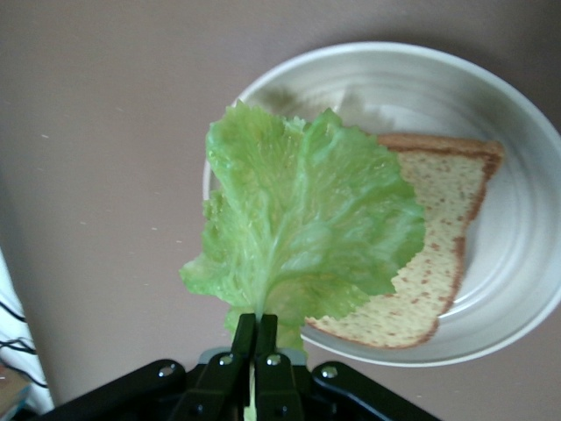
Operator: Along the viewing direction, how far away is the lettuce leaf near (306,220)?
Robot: 6.2 in
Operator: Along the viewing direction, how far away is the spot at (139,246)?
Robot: 13.2 in
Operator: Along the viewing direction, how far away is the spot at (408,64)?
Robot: 5.9 in
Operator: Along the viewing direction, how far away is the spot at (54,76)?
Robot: 10.6 in
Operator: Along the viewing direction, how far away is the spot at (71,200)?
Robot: 13.6 in
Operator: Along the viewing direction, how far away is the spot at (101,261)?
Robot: 15.0 in
